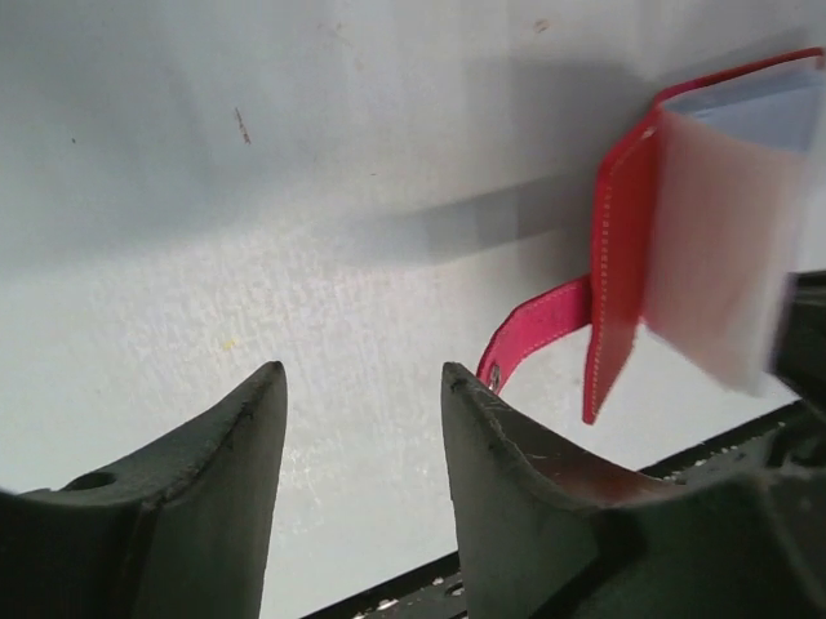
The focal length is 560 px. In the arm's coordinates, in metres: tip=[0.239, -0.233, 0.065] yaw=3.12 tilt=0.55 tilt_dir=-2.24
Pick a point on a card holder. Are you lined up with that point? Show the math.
Card holder: at (633, 289)
Spot straight below the gripper: (306, 294)
Gap right in the picture ≈ 0.119 m
Gap up in the picture ≈ -0.003 m
Picture right, in the arm's axes = (cos(yaw), sin(yaw)) = (cos(3.12), sin(3.12)) = (-1.000, 0.022)
Picture up, in the arm's axes = (-sin(yaw), cos(yaw)) = (-0.022, -1.000)
Move = gap right × picture right + gap up × picture up = 0.119 × (-1.000, 0.022) + (-0.003) × (-0.022, -1.000) = (-0.119, 0.006) m
Target = tip + move = (0.239, -0.233) + (-0.119, 0.006) = (0.120, -0.227) m
Distance to move = √((-0.119)² + 0.006²) = 0.119 m
Lined up (within 0.02 m)? 0.119 ≥ 0.02, so no
